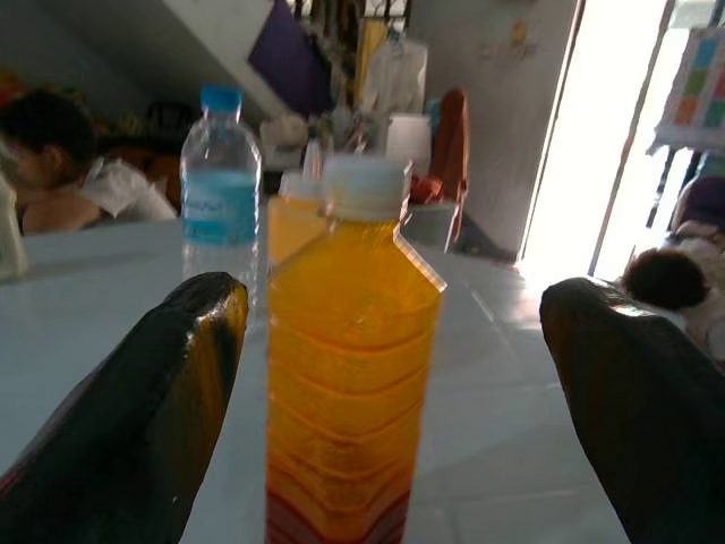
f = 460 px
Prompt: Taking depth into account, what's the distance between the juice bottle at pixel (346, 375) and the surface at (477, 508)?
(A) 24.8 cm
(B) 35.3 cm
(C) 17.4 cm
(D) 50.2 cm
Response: (C)

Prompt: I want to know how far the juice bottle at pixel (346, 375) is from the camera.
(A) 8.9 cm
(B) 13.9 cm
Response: (B)

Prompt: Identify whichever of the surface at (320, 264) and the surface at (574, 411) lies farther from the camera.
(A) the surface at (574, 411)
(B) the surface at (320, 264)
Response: (B)

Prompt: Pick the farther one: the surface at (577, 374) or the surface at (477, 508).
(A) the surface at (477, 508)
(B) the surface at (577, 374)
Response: (A)

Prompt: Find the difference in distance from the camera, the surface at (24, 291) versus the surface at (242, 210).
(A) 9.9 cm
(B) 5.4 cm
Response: (A)

